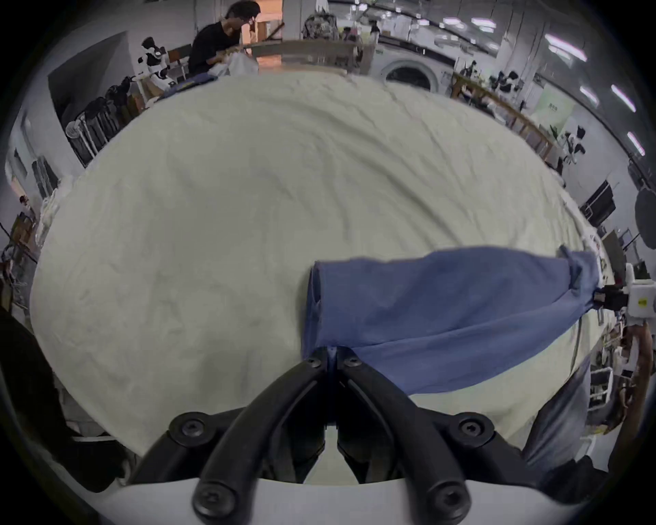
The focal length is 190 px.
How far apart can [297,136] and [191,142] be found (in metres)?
0.179

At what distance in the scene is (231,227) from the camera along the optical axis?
0.539ft

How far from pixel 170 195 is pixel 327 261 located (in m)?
0.206

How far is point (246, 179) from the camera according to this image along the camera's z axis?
0.628 feet

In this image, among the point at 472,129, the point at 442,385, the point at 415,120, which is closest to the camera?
the point at 442,385

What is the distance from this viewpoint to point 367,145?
0.243m

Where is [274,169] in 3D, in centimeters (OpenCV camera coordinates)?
(-6.2, -10.8, 20.1)

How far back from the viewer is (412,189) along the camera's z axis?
0.708ft

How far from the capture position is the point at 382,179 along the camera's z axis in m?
0.214

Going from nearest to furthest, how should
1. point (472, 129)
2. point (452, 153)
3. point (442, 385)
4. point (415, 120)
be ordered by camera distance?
point (442, 385), point (452, 153), point (415, 120), point (472, 129)

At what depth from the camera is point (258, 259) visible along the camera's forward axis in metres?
0.158

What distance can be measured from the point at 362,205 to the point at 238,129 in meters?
0.240

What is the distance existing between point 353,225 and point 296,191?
0.068 metres

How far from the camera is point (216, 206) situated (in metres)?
0.173

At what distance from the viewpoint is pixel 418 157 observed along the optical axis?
0.249 metres

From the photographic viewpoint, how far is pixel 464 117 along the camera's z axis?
1.447ft

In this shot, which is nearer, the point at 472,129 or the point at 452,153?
the point at 452,153

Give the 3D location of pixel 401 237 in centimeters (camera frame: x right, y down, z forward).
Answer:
(7.5, -2.6, 18.9)

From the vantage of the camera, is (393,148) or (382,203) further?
(393,148)

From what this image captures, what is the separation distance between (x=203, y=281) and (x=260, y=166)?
14.4cm

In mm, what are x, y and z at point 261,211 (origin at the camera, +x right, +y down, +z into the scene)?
(-64, -49, 175)

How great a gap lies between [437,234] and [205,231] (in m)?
0.244

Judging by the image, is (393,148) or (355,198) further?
(393,148)
